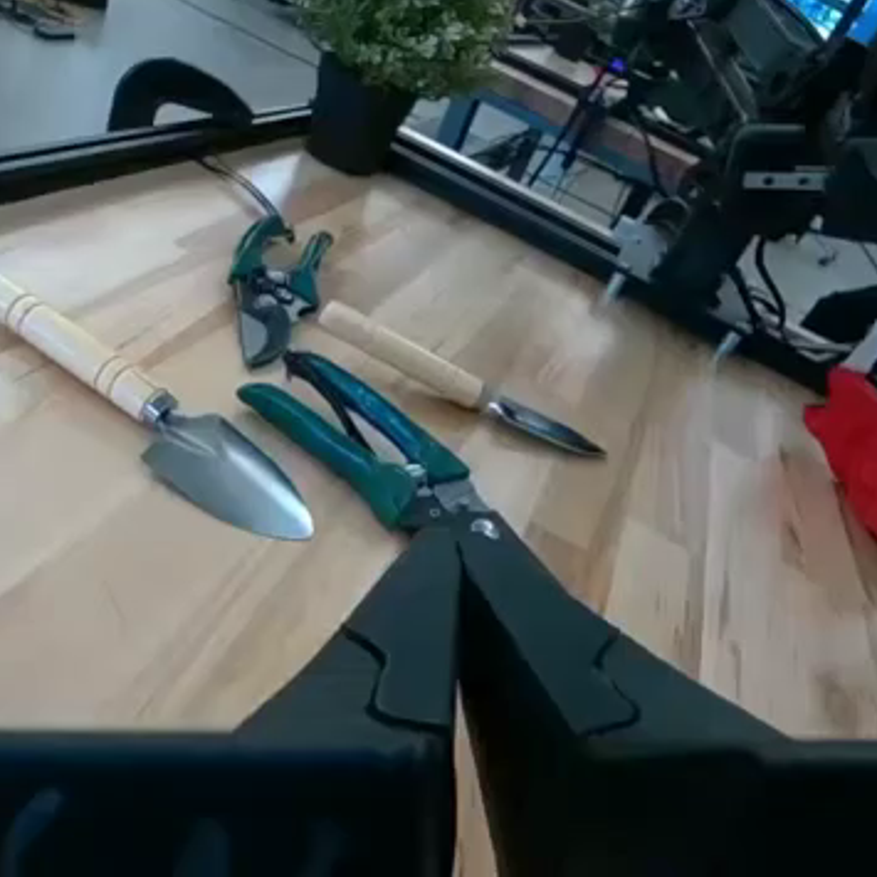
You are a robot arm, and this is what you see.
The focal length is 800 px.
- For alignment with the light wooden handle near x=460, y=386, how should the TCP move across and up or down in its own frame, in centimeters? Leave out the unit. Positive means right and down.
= +2.7, +4.7
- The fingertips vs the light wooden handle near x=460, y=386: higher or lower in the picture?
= Lower.
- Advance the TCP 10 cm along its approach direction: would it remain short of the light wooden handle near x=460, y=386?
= Yep.
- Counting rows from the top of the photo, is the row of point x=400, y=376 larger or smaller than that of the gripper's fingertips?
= Smaller.
